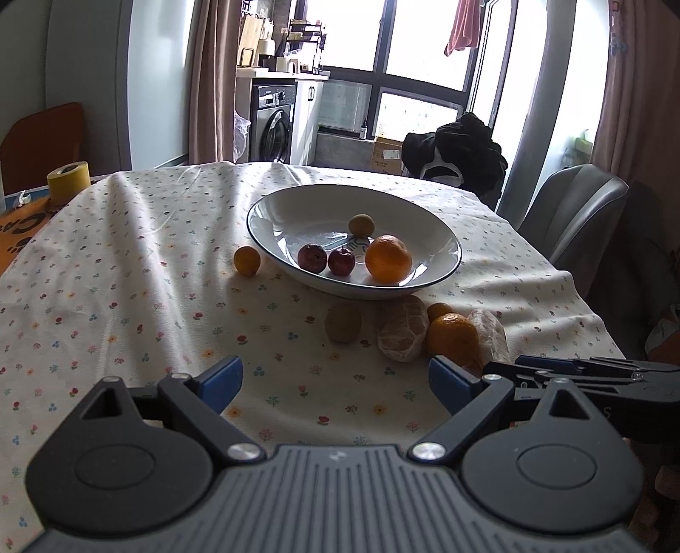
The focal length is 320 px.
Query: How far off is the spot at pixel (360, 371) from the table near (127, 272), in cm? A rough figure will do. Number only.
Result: 23
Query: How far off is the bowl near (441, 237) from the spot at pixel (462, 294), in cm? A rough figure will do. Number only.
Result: 6
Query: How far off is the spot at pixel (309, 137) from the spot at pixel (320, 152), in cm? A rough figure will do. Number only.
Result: 32
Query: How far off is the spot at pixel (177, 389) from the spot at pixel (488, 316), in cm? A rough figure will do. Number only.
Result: 25
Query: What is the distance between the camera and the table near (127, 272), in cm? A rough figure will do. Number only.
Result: 25
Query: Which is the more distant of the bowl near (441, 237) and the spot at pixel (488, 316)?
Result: bowl near (441, 237)
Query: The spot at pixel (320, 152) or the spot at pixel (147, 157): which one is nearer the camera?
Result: spot at pixel (147, 157)
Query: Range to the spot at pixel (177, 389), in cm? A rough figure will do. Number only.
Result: 8
